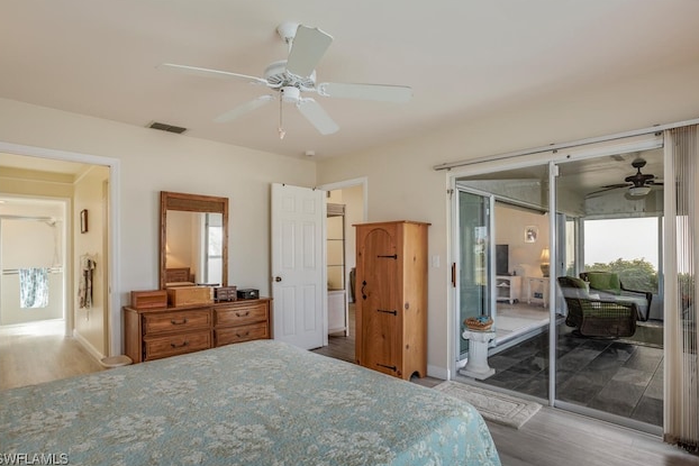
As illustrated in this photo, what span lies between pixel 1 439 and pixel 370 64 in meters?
2.56

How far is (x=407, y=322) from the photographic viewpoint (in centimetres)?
374

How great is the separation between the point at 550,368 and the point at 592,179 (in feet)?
5.26

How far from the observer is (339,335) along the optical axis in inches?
229

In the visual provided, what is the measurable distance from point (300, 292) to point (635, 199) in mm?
3586

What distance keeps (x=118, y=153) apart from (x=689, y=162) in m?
4.55

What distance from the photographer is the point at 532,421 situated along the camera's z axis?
2908mm

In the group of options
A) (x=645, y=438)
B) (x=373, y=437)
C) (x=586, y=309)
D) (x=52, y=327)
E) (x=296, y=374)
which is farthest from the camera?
(x=52, y=327)

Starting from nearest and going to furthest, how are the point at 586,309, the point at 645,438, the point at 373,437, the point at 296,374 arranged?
the point at 373,437 < the point at 296,374 < the point at 645,438 < the point at 586,309

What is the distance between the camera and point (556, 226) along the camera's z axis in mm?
3258

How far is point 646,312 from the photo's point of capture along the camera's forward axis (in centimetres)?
282

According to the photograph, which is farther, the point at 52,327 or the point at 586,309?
the point at 52,327

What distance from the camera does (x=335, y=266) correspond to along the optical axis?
6130 mm

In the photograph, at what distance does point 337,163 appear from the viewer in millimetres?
5098

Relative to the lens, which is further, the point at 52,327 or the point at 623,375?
the point at 52,327

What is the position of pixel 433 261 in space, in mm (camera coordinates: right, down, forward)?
(865, 290, 3992)

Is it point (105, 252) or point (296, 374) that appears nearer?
point (296, 374)

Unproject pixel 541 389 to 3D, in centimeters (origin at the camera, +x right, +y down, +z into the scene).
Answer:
(165, 135, 333)

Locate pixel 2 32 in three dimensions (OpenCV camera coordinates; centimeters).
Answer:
(-192, -111, 214)

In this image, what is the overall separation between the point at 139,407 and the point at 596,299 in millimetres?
3261

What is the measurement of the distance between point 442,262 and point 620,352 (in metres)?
1.62

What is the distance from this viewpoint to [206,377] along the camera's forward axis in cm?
196

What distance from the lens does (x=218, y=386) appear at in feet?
6.01
